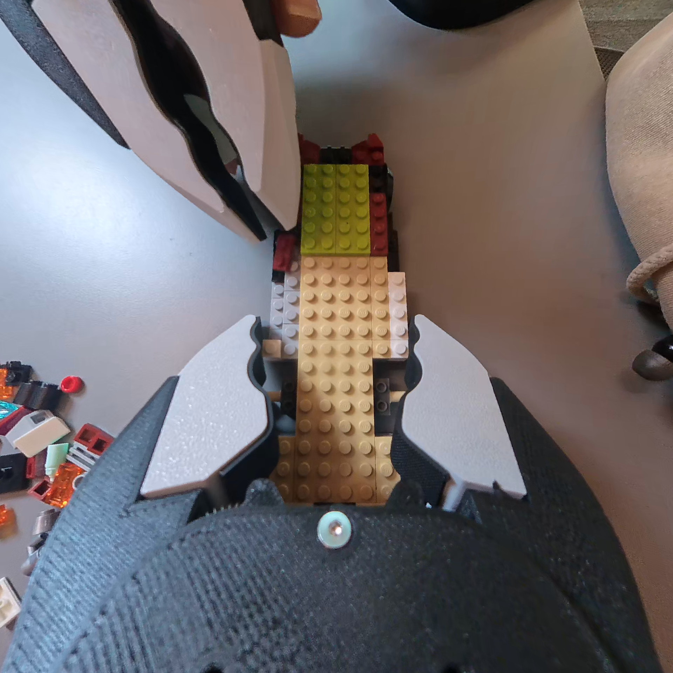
<question>Identify whichever of the point at (641, 192) and the point at (522, 450) lies farther from the camera.</question>
<answer>The point at (641, 192)</answer>
<question>Could you work out the distance between the brick model at (337, 327) and the grey tabletop at (109, 273), in cm? Spell it out.</question>
<answer>Thirteen centimetres</answer>
<question>Guess how far the grey tabletop at (109, 273) is from the lens. (Unit: cm) Spell it out.</question>
<answer>Fifteen centimetres</answer>
<question>Using depth, how far is the point at (244, 61) from the point at (641, 192), in cm? Spell it out.</question>
<answer>Eighteen centimetres</answer>
<question>Which is the far one, the brick model at (337, 327) or the point at (244, 61)?</question>
<answer>The brick model at (337, 327)</answer>
<question>Tell me the distance from the viewpoint to the point at (7, 410). (Unit: cm) Spell it out.</question>
<answer>Thirteen centimetres</answer>
<question>What depth would a depth sensor at the camera report for the point at (137, 329), in cm? Spell it out.</question>
<answer>Fourteen centimetres</answer>
<question>Checking: how far is the point at (290, 279) from my camera right now, in cm? Spell it out.</question>
<answer>Thirteen centimetres</answer>
